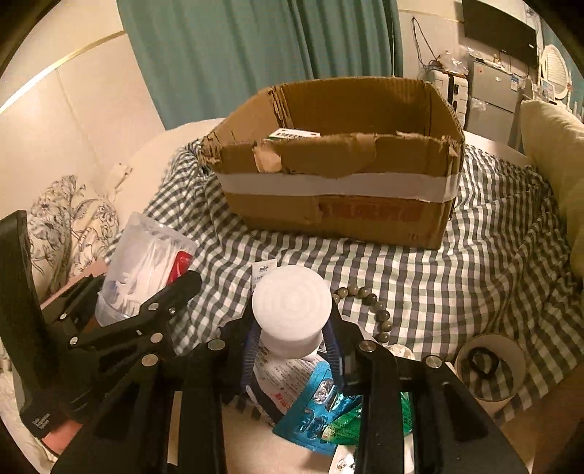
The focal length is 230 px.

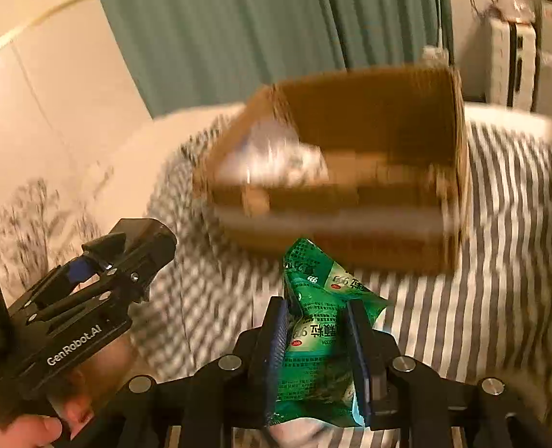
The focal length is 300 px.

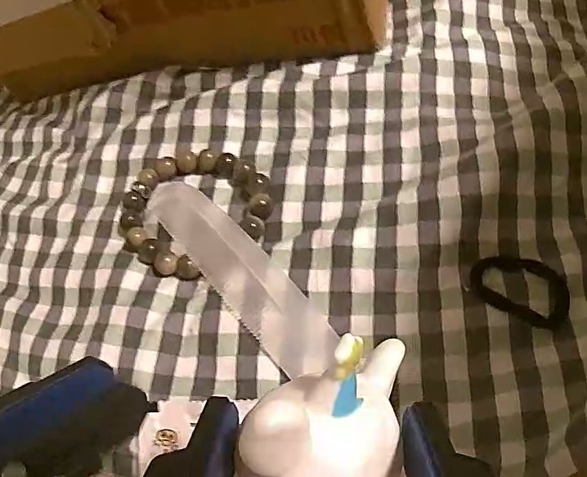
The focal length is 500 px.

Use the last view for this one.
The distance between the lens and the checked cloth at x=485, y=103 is 23.9 cm.
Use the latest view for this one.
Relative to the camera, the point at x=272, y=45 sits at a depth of 27.0 cm.
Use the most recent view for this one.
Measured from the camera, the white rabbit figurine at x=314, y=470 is 9.2 cm away.
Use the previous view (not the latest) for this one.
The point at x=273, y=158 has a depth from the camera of 31.4 cm.
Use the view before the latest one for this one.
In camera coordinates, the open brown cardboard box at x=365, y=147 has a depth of 42.8 cm.
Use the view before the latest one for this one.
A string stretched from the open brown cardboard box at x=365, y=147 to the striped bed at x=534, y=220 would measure 26.6 cm.
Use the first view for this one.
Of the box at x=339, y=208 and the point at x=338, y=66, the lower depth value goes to the box at x=339, y=208.
